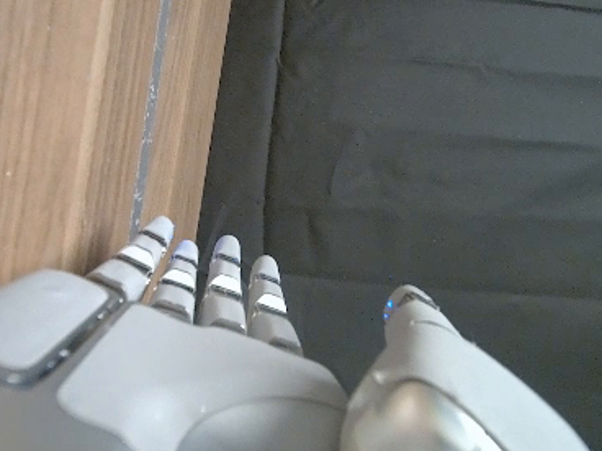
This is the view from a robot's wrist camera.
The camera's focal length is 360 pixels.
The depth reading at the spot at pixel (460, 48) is 52 cm.
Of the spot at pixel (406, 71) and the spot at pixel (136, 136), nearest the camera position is the spot at pixel (136, 136).
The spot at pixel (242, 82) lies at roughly 49 cm from the camera.
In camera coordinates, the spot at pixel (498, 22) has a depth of 53 cm.
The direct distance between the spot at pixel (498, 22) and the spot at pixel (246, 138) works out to 36 cm.
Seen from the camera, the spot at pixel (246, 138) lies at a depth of 49 cm.
